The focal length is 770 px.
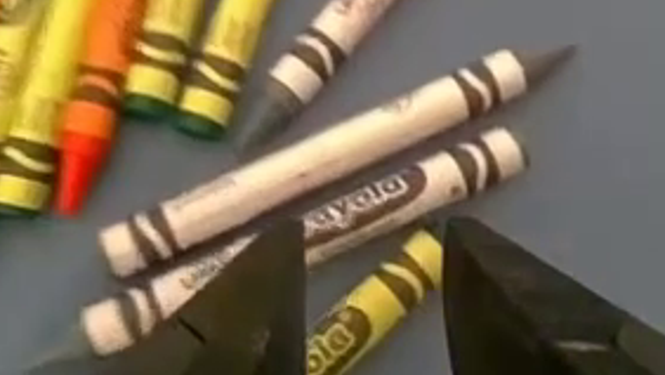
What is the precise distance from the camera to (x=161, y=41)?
0.425 feet

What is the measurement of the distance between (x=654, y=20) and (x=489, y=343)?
0.271 ft

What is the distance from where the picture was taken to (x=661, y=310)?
0.135m

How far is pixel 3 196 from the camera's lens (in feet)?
0.410

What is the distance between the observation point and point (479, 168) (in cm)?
13.3

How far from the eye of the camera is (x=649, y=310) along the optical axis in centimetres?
13.5

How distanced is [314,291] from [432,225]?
23 mm

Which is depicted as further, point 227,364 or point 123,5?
point 123,5

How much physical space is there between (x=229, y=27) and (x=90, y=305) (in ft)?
0.172

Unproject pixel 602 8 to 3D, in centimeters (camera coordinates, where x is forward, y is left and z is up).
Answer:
(14.1, -5.0, 3.3)

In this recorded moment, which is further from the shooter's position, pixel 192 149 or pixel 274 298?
pixel 192 149

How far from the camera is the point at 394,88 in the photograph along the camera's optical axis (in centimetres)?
13.7

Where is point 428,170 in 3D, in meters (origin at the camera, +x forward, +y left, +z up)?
(0.132, -0.016, 0.003)

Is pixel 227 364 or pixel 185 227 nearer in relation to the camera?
pixel 227 364

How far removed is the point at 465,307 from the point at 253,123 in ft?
0.173

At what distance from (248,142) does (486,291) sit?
0.192ft

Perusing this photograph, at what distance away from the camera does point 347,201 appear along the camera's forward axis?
131 millimetres

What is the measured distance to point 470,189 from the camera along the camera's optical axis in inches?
5.27

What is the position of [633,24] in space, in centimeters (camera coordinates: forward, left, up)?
(14.1, -5.5, 3.0)

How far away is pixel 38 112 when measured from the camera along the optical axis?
12.7cm
